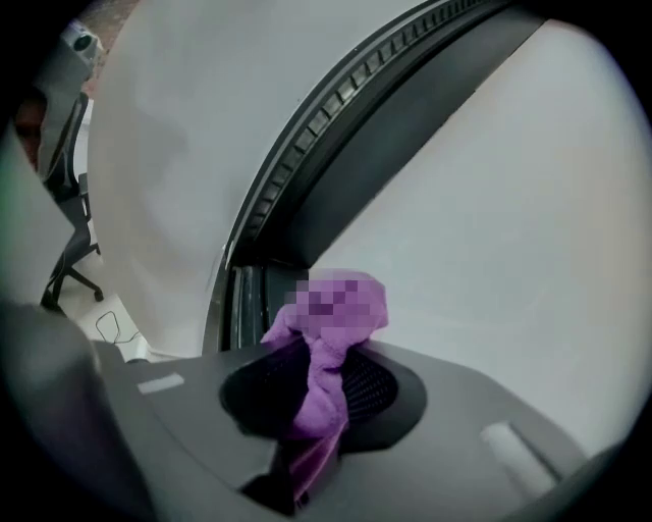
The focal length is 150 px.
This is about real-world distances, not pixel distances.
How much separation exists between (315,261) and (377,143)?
0.125 meters

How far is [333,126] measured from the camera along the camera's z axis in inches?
3.51

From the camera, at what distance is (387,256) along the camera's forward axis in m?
0.106

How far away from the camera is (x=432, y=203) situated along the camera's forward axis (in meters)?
0.089

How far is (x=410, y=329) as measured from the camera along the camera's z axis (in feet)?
0.263

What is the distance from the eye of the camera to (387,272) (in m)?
0.102

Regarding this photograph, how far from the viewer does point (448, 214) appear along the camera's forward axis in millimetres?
80

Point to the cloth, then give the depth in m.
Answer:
[328,341], 0.084 m

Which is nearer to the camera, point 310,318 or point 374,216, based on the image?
point 310,318

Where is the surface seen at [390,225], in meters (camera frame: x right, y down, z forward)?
(0.048, -0.025, 0.110)

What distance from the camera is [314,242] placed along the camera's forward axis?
0.492ft

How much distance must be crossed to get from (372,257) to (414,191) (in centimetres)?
6.0

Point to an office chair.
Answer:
[71,256]

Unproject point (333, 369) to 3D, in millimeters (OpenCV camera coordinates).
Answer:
(4, 68, 83)

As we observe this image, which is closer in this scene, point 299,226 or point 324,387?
point 324,387

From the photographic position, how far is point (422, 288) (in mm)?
83
